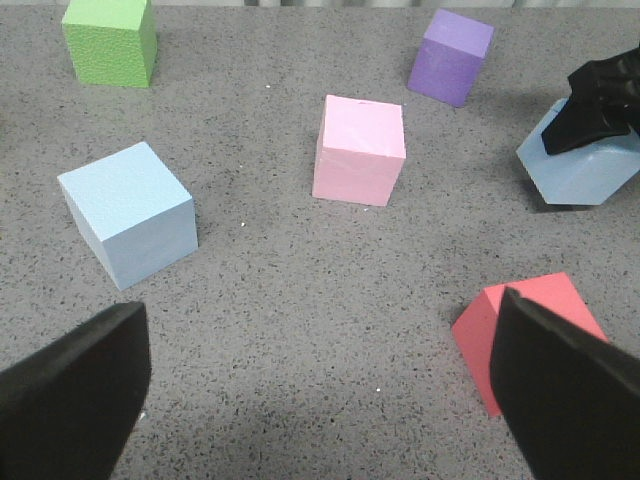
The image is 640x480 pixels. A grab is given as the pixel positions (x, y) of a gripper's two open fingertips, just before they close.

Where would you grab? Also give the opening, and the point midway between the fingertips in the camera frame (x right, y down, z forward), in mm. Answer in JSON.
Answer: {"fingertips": [[62, 242], [193, 191]], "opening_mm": 89, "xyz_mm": [-127, -2, 333]}

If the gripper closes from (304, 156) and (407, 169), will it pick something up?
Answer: Yes

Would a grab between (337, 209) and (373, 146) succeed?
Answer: No

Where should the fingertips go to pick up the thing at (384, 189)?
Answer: [[305, 137], [408, 167]]

